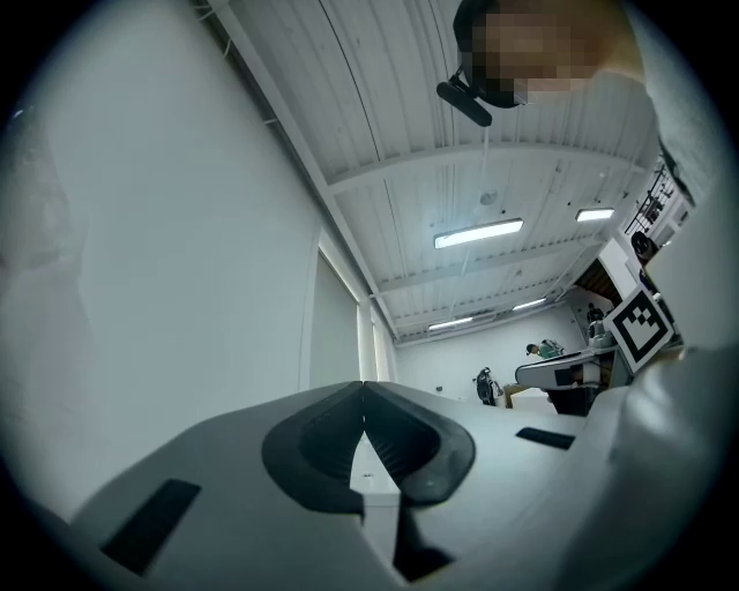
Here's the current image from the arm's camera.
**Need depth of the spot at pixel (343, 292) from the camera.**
Roughly 235.6 cm

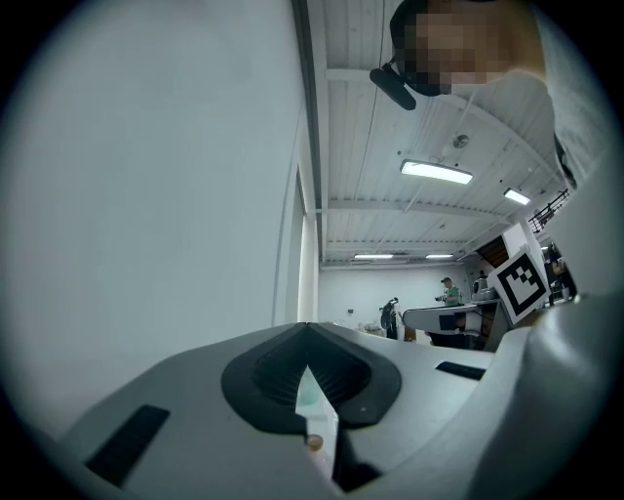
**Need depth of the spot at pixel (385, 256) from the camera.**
Roughly 427.2 cm

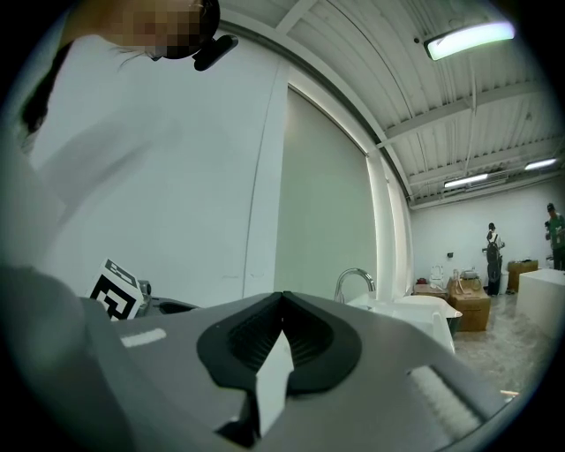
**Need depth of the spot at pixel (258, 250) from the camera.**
Roughly 36.9 cm

